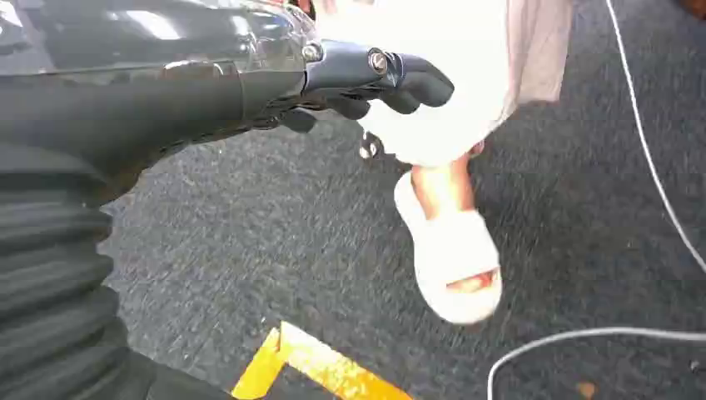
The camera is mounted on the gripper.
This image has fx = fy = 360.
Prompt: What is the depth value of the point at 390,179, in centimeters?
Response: 83.8

